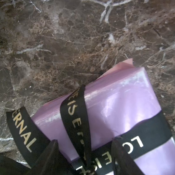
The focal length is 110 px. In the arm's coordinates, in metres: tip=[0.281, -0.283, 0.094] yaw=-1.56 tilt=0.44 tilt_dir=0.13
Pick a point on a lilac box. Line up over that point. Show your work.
Lilac box: pixel (114, 102)
Spot straight below the gripper: (84, 145)
Error right in the picture ≈ 0.026 m
Error up in the picture ≈ 0.037 m
Picture right, in the arm's axes = (cos(yaw), sin(yaw)) = (cos(-1.56), sin(-1.56)) = (0.011, -1.000)
Picture up, in the arm's axes = (-sin(yaw), cos(yaw)) = (1.000, 0.011)
Move = error right · picture right + error up · picture up = 0.026 · (0.011, -1.000) + 0.037 · (1.000, 0.011) = (0.037, -0.026) m
Goal = tip + move = (0.281, -0.283) + (0.037, -0.026) = (0.318, -0.309) m
Distance to move = √(0.037² + (-0.026)²) = 0.045 m
Lined up before the move (within 0.02 m)? 0.045 ≥ 0.02, so no
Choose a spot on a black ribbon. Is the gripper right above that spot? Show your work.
Black ribbon: pixel (146, 130)
Spot straight below the gripper: (84, 145)
Error right in the picture ≈ 0.056 m
Error up in the picture ≈ 0.013 m
Picture right, in the arm's axes = (cos(yaw), sin(yaw)) = (cos(-1.56), sin(-1.56)) = (0.011, -1.000)
Picture up, in the arm's axes = (-sin(yaw), cos(yaw)) = (1.000, 0.011)
Move = error right · picture right + error up · picture up = 0.056 · (0.011, -1.000) + 0.013 · (1.000, 0.011) = (0.014, -0.056) m
Goal = tip + move = (0.281, -0.283) + (0.014, -0.056) = (0.295, -0.339) m
Distance to move = √(0.014² + (-0.056)²) = 0.058 m
Lined up (within 0.02 m)? 0.058 ≥ 0.02, so no
